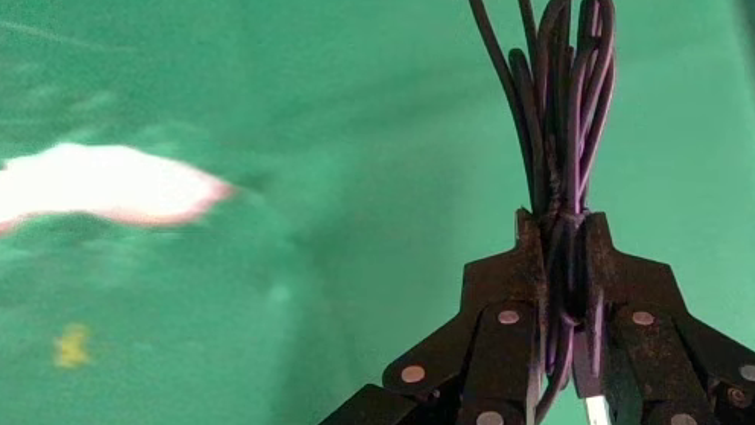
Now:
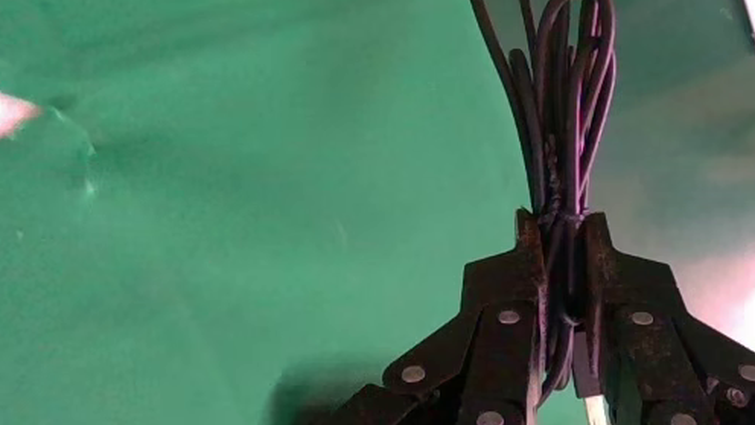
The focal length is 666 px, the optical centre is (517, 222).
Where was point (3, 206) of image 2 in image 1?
[182, 308]
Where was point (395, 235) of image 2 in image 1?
hidden
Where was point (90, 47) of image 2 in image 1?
[297, 112]
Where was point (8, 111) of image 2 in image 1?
[198, 192]
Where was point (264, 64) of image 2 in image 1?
[491, 138]
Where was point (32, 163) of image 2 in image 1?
[219, 256]
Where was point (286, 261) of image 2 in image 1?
hidden
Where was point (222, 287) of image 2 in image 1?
hidden
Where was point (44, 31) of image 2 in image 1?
[248, 90]
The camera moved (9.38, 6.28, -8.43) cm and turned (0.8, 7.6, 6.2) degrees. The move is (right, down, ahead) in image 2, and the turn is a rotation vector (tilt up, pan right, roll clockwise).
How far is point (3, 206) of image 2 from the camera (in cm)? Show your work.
Same point in image 1: (182, 308)
Lens distortion: small
With the camera's turn undone = (182, 308) rotated by (-0.8, -7.6, -6.2) degrees = (75, 368)
Shift in y = 368 - 206 = 162 px
Pixels from centre = 368 - 222 = 146 px
Depth = (focal length * move down - pixels from centre * move ahead) / shift = (666 * 6.28 - 146 * (-8.43)) / 162 = (4182.48 - (-1230.78)) / 162 = 5413.26 / 162 = 33.4 cm
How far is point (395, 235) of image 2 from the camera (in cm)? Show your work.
Same point in image 1: hidden, so can't triangulate
Estimated depth ≈ 43.4 cm
